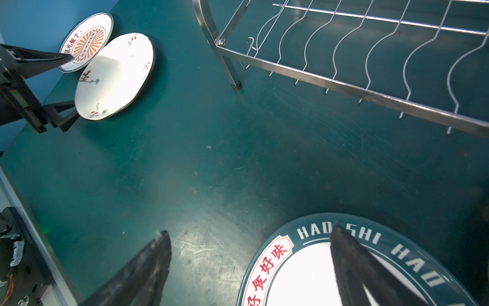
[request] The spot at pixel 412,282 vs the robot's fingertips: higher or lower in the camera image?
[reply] lower
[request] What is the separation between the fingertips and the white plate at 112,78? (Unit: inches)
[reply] 17in
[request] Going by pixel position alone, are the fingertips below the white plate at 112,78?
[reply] yes
